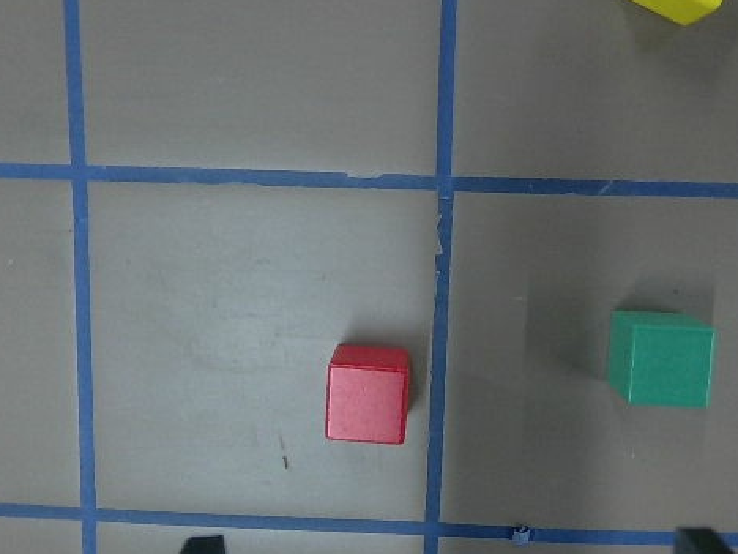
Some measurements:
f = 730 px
To come in line with the gripper, should the green cube near (661, 349) be moved right or left in this photo? left
Direction check: does moving the red block near (368, 376) to the green cube near (661, 349) mean going left or right in the image? right
